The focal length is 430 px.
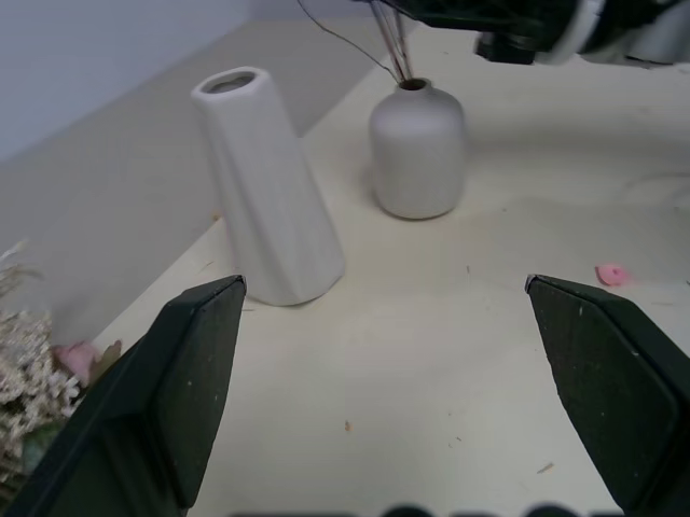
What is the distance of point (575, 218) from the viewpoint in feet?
1.025

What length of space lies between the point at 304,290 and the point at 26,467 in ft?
0.560

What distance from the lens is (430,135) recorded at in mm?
292

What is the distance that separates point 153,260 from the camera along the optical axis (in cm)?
36.9

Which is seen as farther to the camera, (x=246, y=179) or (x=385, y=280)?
(x=385, y=280)

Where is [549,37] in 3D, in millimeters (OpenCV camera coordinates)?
(112, -122, 230)

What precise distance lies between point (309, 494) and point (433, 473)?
0.062 metres

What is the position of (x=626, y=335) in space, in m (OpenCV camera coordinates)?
(0.046, 0.012, 0.069)

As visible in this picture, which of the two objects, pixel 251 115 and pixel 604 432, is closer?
pixel 604 432

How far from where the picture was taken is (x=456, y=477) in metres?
0.202

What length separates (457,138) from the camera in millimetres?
305

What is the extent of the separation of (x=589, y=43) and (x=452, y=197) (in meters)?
0.132

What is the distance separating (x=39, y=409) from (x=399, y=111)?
0.886 ft

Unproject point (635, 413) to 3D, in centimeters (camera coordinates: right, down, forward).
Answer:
(4.6, 2.4, 6.6)

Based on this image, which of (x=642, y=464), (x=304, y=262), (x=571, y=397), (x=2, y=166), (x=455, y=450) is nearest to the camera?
(x=642, y=464)

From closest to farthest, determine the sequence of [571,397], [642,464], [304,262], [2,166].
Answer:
[642,464]
[571,397]
[304,262]
[2,166]

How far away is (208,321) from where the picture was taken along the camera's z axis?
0.079 metres

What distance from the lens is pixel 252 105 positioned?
0.217m

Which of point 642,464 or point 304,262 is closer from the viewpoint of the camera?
point 642,464

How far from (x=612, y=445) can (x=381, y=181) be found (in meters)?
0.275

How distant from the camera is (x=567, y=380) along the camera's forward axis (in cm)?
8.7

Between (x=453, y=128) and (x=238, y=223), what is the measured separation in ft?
0.530

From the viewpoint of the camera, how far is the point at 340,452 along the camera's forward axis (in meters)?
0.221
